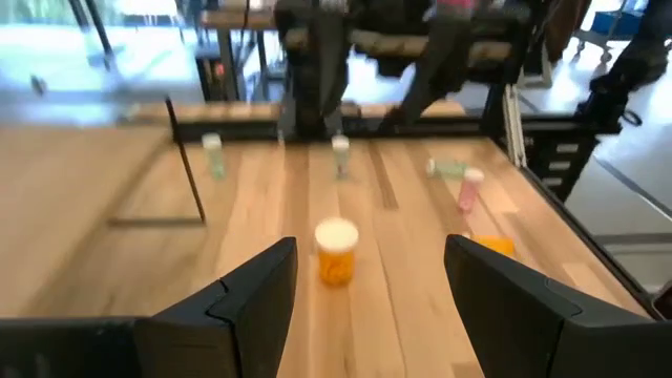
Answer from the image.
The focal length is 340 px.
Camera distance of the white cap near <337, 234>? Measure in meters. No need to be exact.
~0.36 meters
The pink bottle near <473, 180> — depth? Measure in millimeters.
~465 millimeters
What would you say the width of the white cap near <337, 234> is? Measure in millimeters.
~45 millimeters
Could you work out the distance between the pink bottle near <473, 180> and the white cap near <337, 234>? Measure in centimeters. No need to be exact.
~22 centimeters
